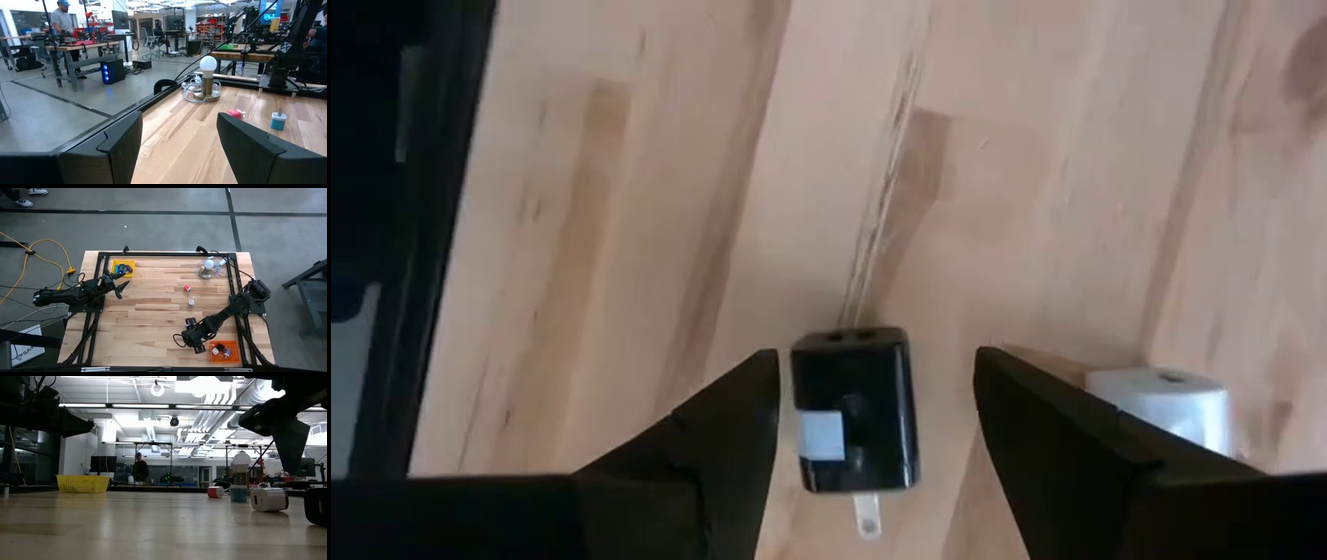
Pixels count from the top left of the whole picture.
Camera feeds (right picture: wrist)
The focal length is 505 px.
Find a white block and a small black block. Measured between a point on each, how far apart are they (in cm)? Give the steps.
White block: at (1163, 407), depth ≈ 12.6 cm
Small black block: at (855, 413), depth ≈ 13.1 cm
Difference in the image plane ≈ 7.8 cm
Depth difference = 13.1 - 12.6 = 0.5 cm
Distance = √(difference in the image plane² + depth difference²) = √(7.8² + 0.5²) = 7.8 cm
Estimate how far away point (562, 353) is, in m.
0.169
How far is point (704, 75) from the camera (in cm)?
16.1
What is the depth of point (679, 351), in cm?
16.6
